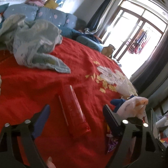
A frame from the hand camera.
* **real distance the red flowered bedspread @ <25, 93> to the red tube @ <74, 111> (centimeters):** 9.9
* **farther of the red tube @ <74, 111> and the spot at <27, 60>:** spot at <27, 60>
* **lens-to-red flowered bedspread @ <25, 93> distance (centimeters):** 12.2
* **measured depth of the grey-green cloth @ <28, 39> (centimeters):** 16.4
* **straight-line distance the spot at <129, 26> to the spot at <59, 40> (centimeters):** 265.6
* **the spot at <29, 34> distance to camera (centimeters):** 16.2
* **how much farther the spot at <75, 45> is than the spot at <83, 59> (centimeters):** 11.9
* **the spot at <34, 55> or the spot at <59, 40> nearer camera:** spot at <34, 55>
